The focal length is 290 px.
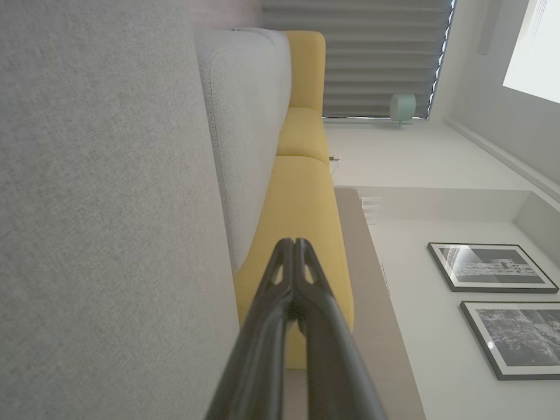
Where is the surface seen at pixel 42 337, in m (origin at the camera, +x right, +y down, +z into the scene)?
(-0.117, 0.063, 0.137)

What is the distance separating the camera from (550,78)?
7.242 ft

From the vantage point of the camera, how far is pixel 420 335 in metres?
1.30

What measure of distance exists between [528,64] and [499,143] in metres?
0.72

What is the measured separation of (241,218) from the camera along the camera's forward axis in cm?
71.7

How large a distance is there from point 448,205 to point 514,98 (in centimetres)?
138.6

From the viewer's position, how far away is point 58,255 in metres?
0.15

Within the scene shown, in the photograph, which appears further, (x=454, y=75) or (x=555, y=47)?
(x=454, y=75)

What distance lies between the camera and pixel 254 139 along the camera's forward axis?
29.42 inches

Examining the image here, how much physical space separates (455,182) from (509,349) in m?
1.27

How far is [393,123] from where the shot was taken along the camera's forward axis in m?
3.53

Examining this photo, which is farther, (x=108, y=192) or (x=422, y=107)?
(x=422, y=107)

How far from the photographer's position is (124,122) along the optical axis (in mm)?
197

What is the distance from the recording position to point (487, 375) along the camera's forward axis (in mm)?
1122

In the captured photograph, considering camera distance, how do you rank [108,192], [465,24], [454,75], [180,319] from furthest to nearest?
[454,75] > [465,24] > [180,319] > [108,192]

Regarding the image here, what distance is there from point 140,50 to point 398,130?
3.48 m

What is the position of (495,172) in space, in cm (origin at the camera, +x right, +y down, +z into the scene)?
(176.7, -30.6, 223.9)

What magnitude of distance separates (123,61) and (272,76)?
1.09m

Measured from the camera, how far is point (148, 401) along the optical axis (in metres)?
0.22

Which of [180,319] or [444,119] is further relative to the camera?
[444,119]

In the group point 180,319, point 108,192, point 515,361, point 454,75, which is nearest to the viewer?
point 108,192

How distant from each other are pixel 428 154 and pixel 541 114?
88.9cm

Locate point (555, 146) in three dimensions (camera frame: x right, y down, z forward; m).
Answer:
(2.101, -0.492, 2.030)
